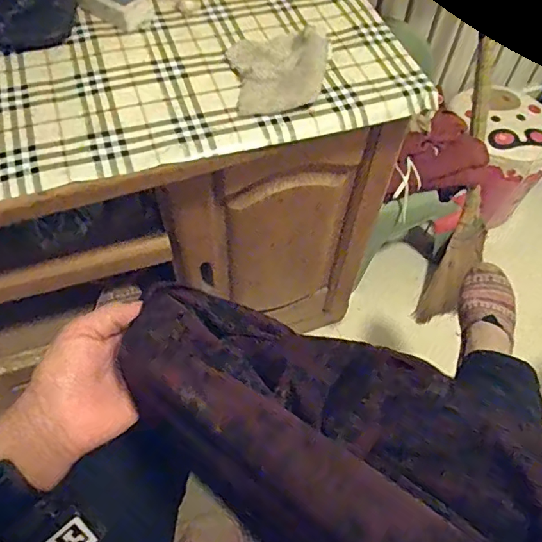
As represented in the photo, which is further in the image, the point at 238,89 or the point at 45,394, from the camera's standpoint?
the point at 238,89

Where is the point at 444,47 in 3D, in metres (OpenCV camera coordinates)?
(0.437, -0.562, 1.252)

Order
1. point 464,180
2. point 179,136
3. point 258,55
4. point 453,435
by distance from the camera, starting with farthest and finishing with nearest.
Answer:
point 464,180
point 258,55
point 179,136
point 453,435

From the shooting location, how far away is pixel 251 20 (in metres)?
0.725

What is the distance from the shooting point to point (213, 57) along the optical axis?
66.4cm

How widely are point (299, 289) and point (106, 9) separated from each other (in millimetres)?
580

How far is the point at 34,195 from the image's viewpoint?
20.86 inches

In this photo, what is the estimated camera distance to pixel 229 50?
2.183 feet

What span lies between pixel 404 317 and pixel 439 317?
0.302 ft

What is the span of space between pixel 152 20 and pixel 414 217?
2.329ft

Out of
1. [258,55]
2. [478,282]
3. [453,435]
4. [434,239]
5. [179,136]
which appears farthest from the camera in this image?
[434,239]

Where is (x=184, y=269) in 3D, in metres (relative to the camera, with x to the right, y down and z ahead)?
(-0.141, -0.003, 0.817)

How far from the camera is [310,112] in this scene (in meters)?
0.617

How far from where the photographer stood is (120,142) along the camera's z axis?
57.7 cm

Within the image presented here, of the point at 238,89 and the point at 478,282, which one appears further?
the point at 478,282

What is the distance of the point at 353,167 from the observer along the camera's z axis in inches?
29.46

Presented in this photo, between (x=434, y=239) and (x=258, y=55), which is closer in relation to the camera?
(x=258, y=55)

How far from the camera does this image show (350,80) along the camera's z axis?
653mm

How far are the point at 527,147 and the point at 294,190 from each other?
0.789 metres

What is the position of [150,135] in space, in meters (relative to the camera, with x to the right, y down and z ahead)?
(-0.142, -0.159, 0.585)

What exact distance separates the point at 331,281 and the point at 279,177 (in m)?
0.389

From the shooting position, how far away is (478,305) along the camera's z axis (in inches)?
31.73

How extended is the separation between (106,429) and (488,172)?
1.110m
